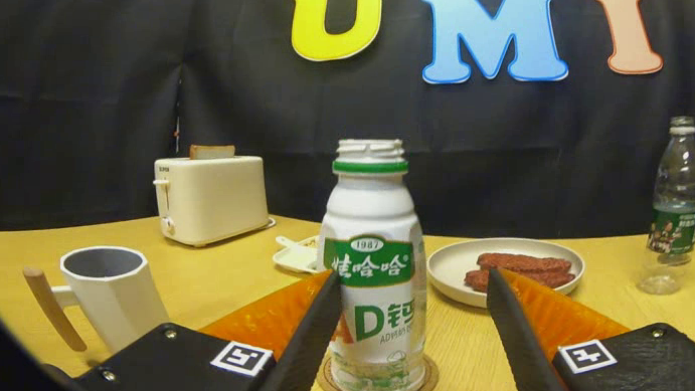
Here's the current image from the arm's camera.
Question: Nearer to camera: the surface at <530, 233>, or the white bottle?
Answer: white bottle

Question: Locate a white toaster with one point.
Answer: <210, 197>

